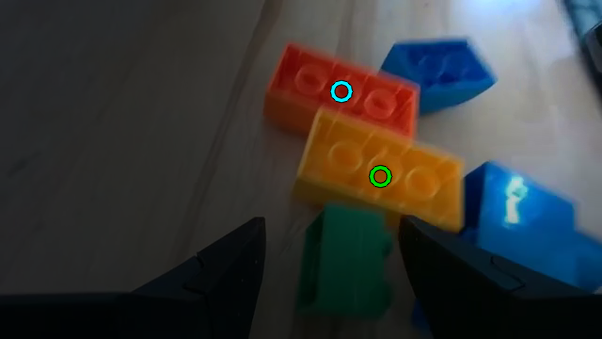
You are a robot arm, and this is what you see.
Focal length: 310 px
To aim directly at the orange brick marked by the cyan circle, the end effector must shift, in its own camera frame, up.
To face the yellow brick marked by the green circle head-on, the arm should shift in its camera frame up.
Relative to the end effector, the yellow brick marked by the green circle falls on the right.
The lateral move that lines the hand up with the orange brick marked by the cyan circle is 0.6 centimetres right.
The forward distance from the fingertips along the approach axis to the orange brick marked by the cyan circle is 4.0 centimetres.
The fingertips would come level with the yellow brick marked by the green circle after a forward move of 1.1 centimetres.
